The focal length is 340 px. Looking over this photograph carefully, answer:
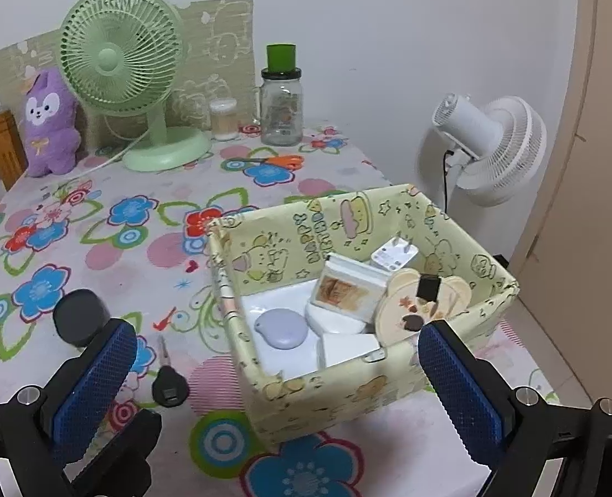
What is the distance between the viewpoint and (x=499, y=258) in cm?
132.8

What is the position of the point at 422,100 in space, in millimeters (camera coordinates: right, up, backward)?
(306, 370, -777)

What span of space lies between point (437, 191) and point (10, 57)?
1179 millimetres

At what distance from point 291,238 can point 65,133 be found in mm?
535

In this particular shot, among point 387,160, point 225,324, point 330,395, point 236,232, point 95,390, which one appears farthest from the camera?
point 387,160

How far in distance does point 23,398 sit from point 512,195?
0.820 meters

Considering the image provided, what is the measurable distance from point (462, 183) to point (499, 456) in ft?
2.592

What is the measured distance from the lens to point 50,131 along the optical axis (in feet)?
1.585

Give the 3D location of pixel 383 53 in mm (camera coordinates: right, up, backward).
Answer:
(187, 440, -677)

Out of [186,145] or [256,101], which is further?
[256,101]

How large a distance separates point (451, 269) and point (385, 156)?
64.3 cm

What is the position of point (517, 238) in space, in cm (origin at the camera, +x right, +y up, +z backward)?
(92.5, 2.9, -128.2)

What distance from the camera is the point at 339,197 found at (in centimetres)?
29.3

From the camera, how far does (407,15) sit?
0.626m

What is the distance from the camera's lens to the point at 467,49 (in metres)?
0.709

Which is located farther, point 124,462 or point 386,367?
point 386,367

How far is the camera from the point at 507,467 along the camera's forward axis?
0.049 metres

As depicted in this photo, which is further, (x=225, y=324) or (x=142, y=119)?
(x=142, y=119)

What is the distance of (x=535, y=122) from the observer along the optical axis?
590mm

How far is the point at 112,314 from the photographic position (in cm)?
29.9

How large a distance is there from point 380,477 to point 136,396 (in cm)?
19.9

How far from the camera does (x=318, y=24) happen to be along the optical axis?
0.601 m

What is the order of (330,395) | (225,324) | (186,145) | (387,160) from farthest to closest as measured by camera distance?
1. (387,160)
2. (186,145)
3. (225,324)
4. (330,395)
